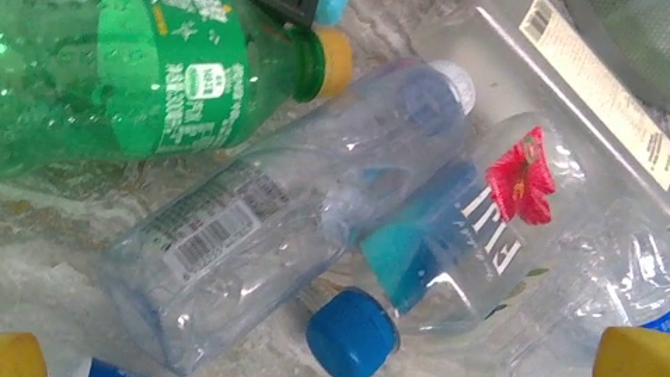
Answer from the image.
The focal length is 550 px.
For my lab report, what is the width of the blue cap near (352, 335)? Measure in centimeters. Maybe 3.2cm.
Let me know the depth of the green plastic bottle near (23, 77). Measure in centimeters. Looks like 14.7cm.
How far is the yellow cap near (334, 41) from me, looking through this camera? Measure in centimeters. Somewhere near 22.7cm.
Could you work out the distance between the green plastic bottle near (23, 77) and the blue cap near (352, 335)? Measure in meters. 0.135m or so.
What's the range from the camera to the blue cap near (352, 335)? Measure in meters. Roughly 0.197m.
